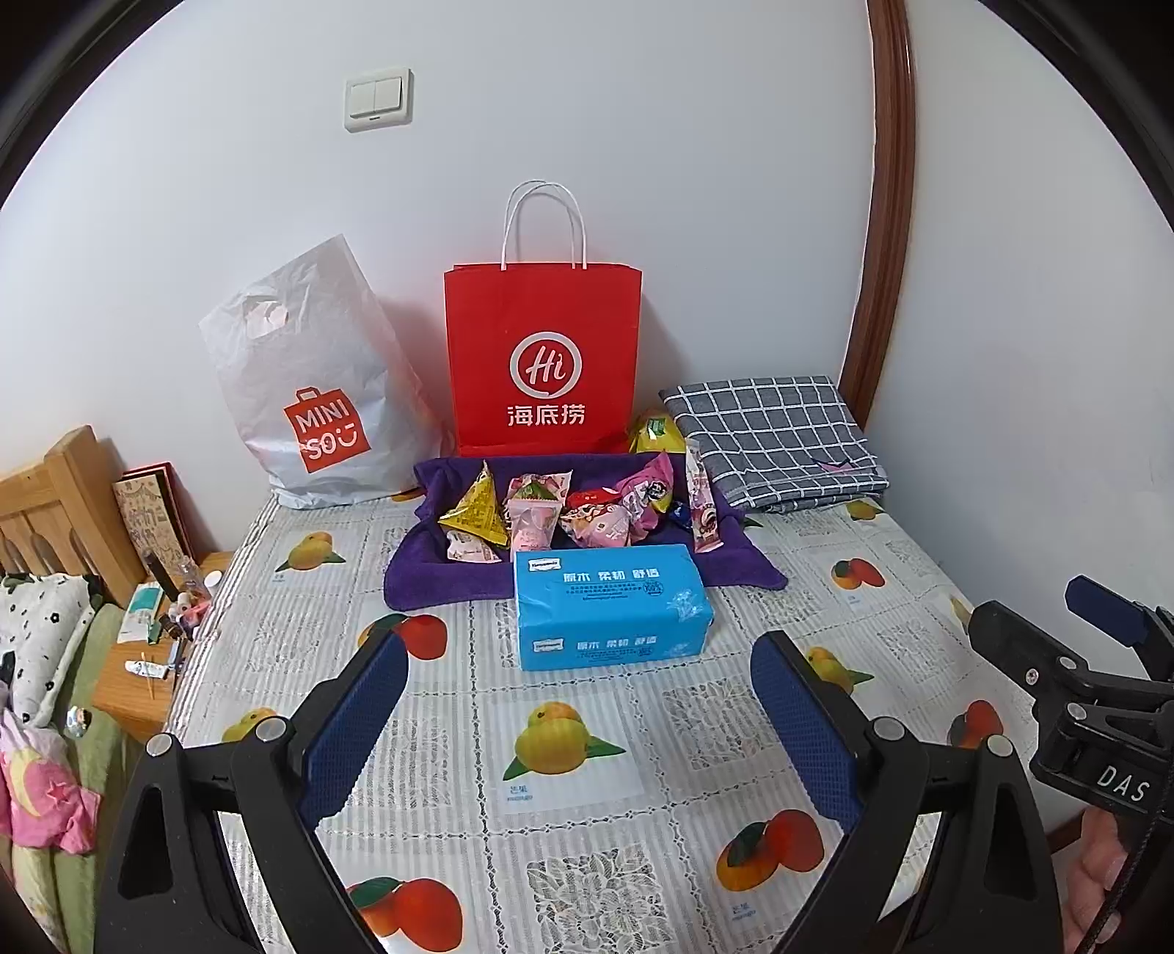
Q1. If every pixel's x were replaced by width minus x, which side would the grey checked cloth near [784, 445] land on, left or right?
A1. Left

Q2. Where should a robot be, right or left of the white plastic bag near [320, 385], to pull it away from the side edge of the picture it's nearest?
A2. Right

